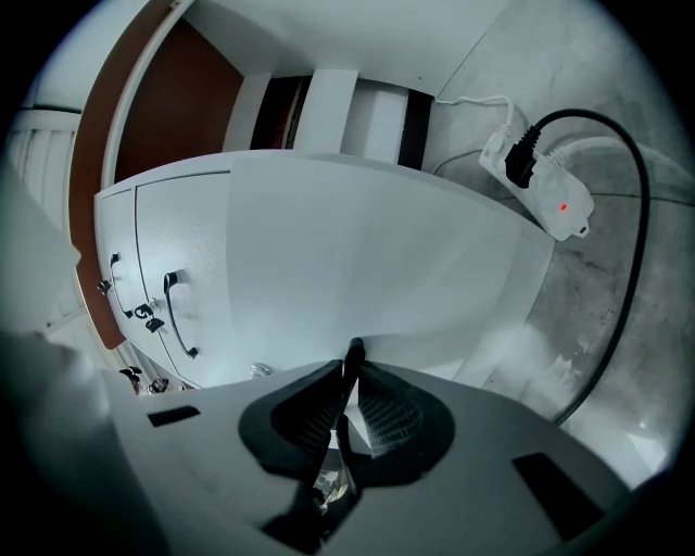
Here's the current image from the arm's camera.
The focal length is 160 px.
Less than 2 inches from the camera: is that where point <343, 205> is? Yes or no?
no

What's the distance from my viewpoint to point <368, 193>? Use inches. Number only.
3.6

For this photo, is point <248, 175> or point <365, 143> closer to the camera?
point <248, 175>

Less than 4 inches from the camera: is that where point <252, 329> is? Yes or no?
no

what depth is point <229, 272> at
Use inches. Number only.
4.5

